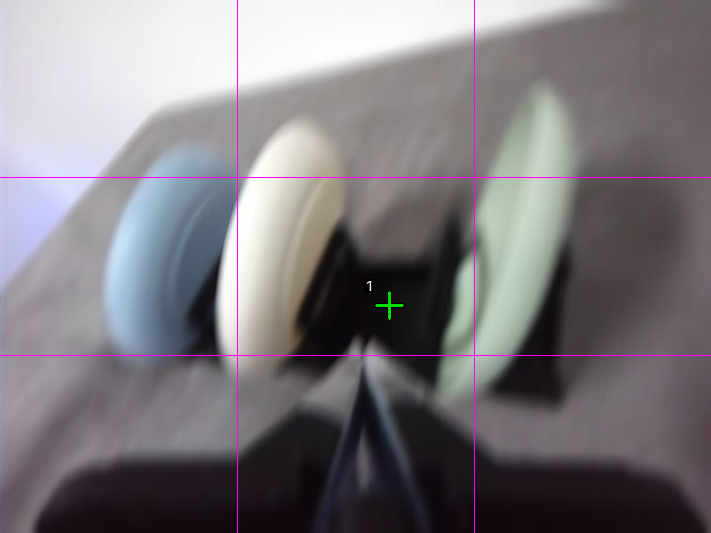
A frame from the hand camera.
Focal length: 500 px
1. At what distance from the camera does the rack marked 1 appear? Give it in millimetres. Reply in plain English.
Maybe 446 millimeters.
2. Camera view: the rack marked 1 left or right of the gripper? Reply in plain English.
Going by the photo, right.
